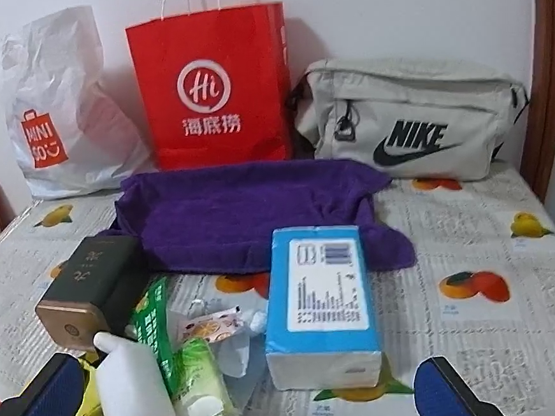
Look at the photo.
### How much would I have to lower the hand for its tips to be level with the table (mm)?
184 mm

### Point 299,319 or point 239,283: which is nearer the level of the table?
point 239,283

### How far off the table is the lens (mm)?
290 mm

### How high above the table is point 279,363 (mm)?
43 mm

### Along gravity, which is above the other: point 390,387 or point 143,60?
point 143,60

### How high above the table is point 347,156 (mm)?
39 mm

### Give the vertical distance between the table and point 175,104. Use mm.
130 mm

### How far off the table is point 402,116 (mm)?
103 mm

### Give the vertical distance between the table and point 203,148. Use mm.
50 mm

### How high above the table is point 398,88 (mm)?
140 mm

